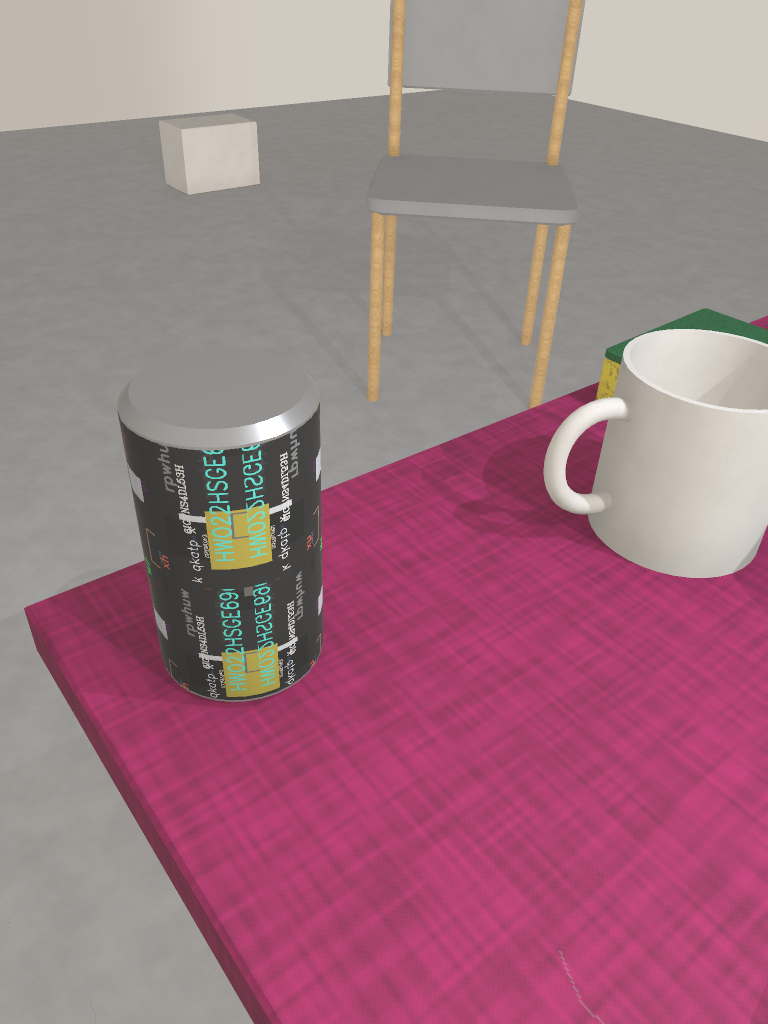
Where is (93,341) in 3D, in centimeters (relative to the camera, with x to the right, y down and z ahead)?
(-76.1, -44.7, 211.4)

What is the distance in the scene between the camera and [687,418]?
13.44 inches

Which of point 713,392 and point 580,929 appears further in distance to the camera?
point 713,392

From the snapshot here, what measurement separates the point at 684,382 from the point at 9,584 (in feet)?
4.024

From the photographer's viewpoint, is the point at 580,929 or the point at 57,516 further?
the point at 57,516

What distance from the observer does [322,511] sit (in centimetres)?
41.7

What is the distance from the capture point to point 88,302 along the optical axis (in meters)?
2.324

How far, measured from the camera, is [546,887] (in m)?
0.258

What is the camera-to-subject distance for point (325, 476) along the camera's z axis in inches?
64.48

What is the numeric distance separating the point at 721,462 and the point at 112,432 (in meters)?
1.589

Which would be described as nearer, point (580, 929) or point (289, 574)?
point (580, 929)

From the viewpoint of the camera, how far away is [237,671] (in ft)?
0.982

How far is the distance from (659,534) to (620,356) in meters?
0.154

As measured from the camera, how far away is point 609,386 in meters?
0.502

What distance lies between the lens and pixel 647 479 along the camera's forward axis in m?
0.367

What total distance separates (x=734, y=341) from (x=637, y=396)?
7.8 centimetres

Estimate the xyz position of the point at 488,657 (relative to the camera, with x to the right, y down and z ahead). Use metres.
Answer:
(0.044, 0.061, 0.338)

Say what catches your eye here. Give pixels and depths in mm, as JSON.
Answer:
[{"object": "mug", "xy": [677, 454], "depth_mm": 352}]
